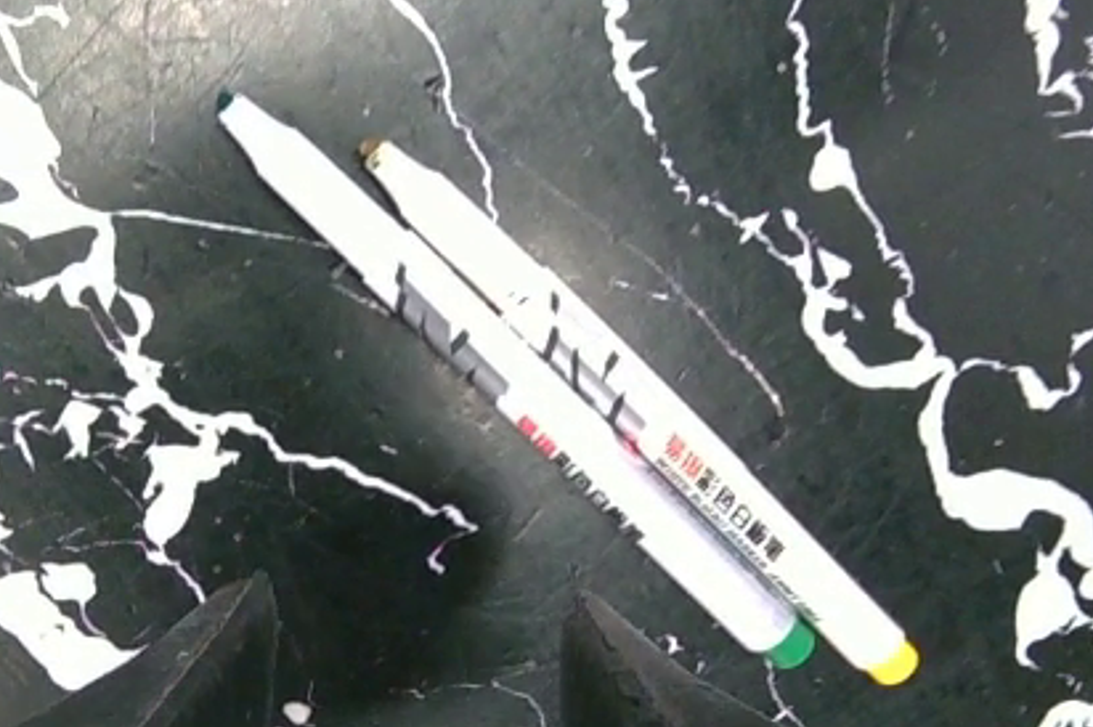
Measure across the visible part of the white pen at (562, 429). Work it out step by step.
Physical size ≈ 12.9 cm
Edges: (224, 97), (801, 665)
Size in pixels = √((801 − 224)² + (665 − 97)²) = 810 px
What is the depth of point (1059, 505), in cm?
18.9
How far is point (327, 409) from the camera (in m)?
0.160
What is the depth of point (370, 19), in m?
0.144
